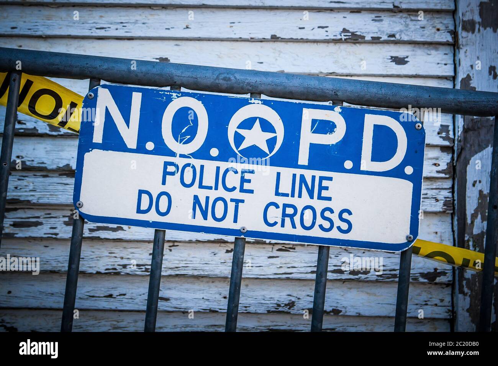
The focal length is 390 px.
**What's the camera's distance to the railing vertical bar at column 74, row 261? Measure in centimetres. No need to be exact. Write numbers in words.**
sixty-eight centimetres

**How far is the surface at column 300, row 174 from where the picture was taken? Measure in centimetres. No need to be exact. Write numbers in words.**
seventy-two centimetres

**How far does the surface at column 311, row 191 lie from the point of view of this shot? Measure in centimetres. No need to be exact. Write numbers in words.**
seventy-two centimetres

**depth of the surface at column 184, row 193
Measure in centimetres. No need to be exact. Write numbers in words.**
seventy-one centimetres

